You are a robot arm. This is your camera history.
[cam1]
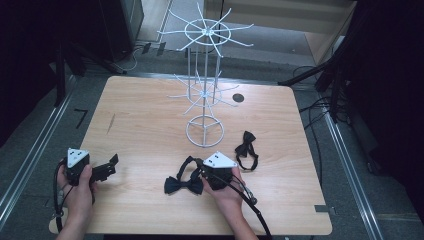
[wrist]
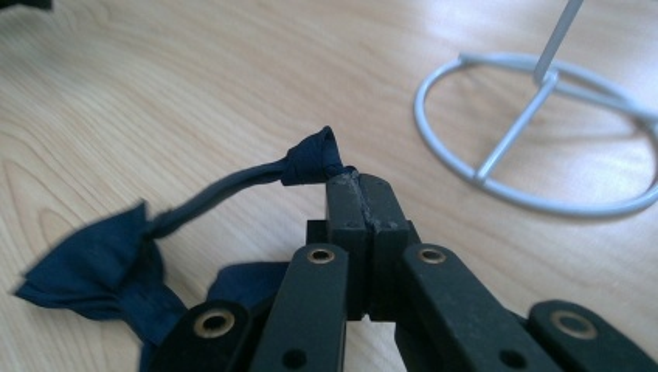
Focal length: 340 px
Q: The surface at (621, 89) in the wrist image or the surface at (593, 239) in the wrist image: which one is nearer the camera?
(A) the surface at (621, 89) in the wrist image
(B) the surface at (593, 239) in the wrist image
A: B
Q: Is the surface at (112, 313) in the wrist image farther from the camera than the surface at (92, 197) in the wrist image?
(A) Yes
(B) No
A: B
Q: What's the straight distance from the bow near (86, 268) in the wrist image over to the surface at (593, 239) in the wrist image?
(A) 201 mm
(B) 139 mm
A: A
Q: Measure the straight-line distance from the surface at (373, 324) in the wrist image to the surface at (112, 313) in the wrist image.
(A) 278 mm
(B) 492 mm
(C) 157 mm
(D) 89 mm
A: D
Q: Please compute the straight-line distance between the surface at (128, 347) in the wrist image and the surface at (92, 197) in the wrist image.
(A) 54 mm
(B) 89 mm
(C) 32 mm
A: B
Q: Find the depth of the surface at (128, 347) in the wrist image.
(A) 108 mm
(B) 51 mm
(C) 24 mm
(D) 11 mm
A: A
